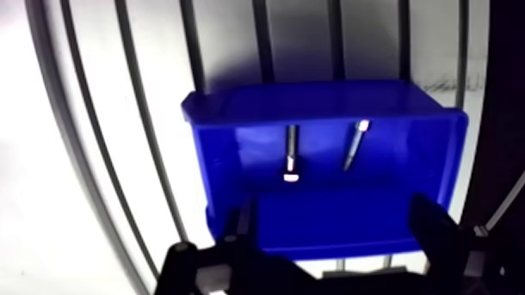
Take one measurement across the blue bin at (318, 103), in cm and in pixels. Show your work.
Actual span ≈ 11.9 cm
Edges: (323, 82), (331, 258)
Apparent span = √((331 - 323)² + (258 - 82)²) = 176 px
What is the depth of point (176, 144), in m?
0.255
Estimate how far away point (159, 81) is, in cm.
22.9
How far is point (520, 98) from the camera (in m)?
1.115
